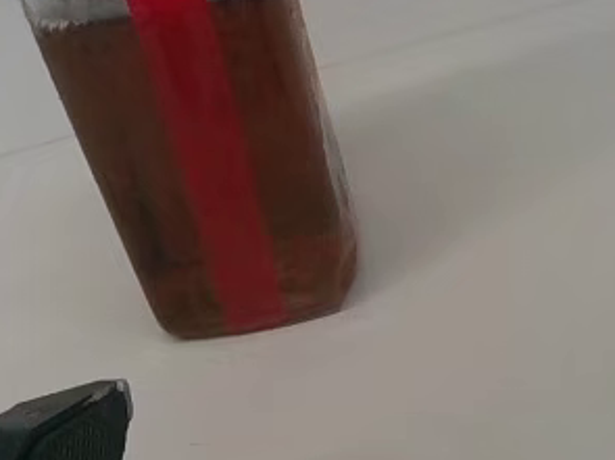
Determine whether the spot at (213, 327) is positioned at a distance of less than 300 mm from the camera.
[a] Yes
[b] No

a

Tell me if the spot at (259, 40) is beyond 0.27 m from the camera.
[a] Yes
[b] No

b

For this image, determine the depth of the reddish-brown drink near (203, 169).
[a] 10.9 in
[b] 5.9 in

b

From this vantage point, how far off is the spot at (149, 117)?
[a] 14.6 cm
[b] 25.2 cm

a

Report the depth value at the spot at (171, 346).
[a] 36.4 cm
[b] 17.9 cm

b

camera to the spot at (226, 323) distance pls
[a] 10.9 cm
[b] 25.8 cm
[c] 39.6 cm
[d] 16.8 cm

d

